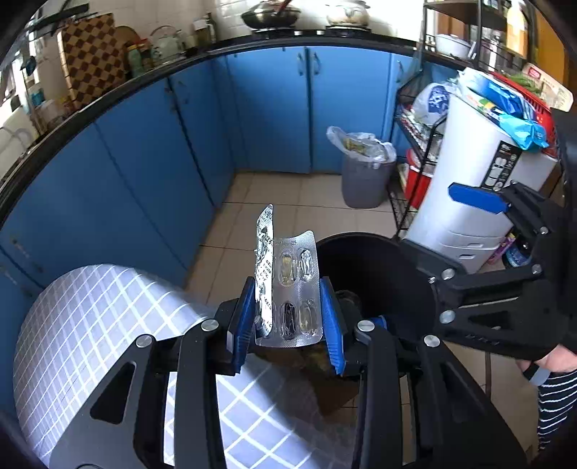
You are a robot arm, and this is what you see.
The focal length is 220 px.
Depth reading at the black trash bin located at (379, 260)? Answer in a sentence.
That's 356 millimeters.
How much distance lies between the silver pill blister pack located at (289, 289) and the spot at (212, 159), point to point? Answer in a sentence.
I'd say 1032 millimeters.
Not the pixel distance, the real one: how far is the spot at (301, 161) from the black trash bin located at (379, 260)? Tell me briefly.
Approximately 962 millimeters.
